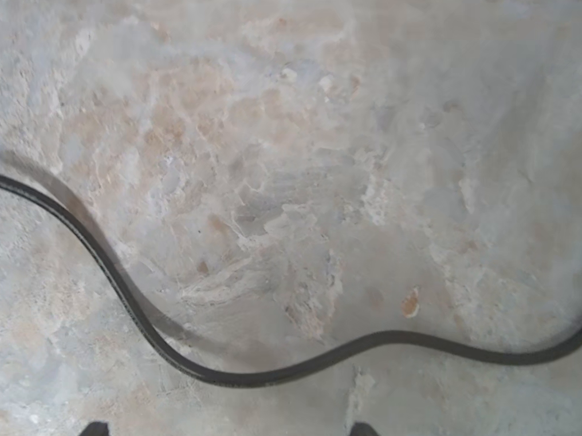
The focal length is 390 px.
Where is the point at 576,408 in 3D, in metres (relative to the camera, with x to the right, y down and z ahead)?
(0.118, 0.075, 0.187)

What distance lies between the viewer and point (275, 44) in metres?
0.169

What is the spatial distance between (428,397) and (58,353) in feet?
0.499

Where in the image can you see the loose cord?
(246, 381)

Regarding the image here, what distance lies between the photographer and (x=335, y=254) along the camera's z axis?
168mm

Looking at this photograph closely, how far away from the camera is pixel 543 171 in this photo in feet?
0.633

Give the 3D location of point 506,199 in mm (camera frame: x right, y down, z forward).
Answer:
(91, -7, 188)

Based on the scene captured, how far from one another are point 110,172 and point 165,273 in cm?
4.5

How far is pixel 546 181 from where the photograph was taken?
193 millimetres

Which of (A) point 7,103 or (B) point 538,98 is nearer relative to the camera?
(A) point 7,103

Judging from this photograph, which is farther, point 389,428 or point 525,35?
point 525,35

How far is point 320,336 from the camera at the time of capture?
164mm

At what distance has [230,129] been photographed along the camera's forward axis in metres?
0.162

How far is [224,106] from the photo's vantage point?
0.531 feet

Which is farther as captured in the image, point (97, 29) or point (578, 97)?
point (578, 97)

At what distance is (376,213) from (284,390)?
79 mm

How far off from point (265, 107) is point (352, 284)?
0.079 metres

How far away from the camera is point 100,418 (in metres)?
0.141
